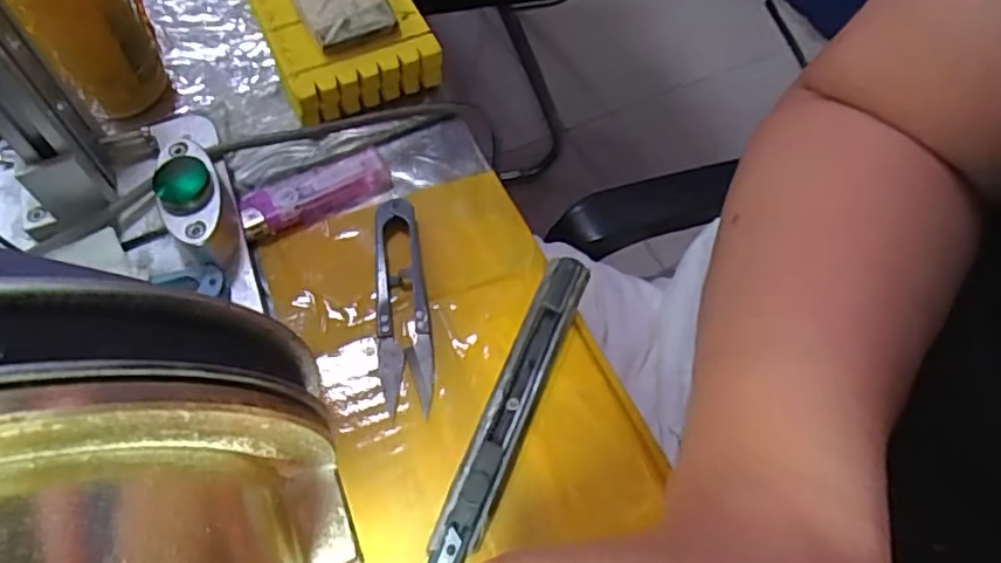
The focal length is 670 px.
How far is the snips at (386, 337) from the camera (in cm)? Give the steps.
Endpoints: (384, 202), (395, 413)
True span ≈ 9.4 cm
Span in pixels = √((395 − 384)² + (413 − 202)²) = 211 px
Distance from the camera = focal length × true span ÷ span in pixels = 670 × 9.4 ÷ 211 = 29.8 cm
